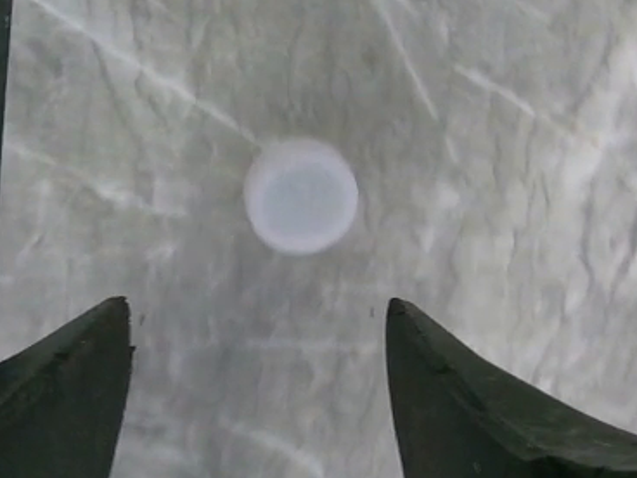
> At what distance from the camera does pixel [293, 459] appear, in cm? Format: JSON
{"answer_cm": 24.9}
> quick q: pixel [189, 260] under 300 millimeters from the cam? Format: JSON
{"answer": true}
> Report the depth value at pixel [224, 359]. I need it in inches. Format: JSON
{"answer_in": 8.8}
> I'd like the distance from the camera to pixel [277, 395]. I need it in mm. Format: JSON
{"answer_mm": 234}
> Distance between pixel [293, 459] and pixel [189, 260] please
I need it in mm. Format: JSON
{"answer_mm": 91}
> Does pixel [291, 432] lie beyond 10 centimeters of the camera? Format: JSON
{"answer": true}
